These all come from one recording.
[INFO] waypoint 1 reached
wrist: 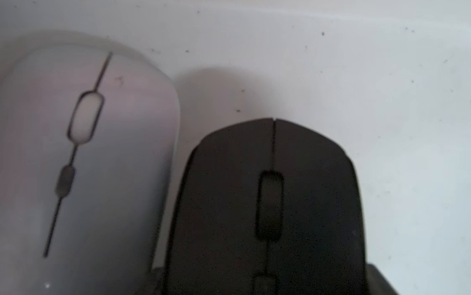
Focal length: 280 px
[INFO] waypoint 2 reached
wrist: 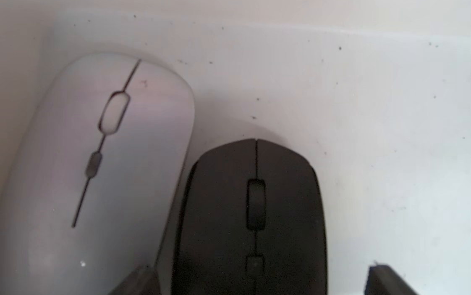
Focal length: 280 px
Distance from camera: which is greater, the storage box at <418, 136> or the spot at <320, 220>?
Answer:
the storage box at <418, 136>
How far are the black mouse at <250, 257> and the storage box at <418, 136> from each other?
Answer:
4.1 inches
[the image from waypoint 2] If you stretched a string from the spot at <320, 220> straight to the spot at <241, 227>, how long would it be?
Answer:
1.2 inches
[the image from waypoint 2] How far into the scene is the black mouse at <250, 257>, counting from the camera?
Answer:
3.9 inches
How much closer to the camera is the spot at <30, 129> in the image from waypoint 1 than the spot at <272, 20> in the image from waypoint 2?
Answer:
1.8 inches
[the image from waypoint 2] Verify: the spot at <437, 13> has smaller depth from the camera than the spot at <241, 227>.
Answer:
nope
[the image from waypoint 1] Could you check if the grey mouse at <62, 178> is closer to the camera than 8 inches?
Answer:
yep
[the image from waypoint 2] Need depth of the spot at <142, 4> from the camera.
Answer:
4.9 inches
